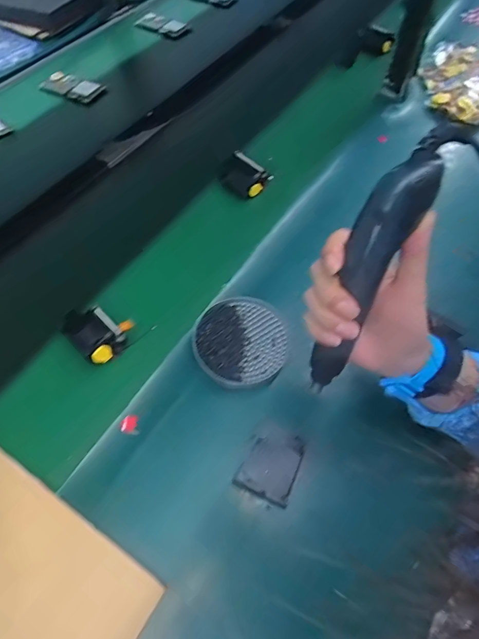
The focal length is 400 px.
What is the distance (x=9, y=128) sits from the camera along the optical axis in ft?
2.504

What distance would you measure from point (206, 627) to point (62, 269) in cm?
57.0

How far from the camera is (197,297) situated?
0.670 metres

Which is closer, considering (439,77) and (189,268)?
(189,268)

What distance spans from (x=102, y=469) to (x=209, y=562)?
15.4cm

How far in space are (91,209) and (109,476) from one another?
1.461ft

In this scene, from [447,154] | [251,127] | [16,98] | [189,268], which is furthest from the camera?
[251,127]

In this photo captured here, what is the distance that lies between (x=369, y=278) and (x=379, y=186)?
0.253 feet

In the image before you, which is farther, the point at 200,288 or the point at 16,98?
the point at 16,98

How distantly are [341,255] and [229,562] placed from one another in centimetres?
36.0

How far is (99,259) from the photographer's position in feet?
2.258

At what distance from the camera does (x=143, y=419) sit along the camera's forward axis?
1.475ft

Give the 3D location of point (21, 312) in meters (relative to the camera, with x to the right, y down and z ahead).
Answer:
(-0.388, -0.012, 0.714)

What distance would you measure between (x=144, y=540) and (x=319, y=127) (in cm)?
102.0

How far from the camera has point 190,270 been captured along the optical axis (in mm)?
650

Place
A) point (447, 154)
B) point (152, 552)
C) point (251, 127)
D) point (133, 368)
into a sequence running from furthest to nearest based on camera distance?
point (251, 127) → point (133, 368) → point (152, 552) → point (447, 154)

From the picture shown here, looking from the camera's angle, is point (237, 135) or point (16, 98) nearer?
point (16, 98)

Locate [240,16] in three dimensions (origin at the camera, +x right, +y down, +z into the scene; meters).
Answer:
(0.003, -0.798, 1.058)

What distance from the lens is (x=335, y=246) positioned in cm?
29.8

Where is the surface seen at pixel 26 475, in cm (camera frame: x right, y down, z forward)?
(-22.1, 16.2, 41.6)

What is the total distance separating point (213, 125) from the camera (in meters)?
1.449

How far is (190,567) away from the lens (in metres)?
0.425

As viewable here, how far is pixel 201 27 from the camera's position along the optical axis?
1.197m
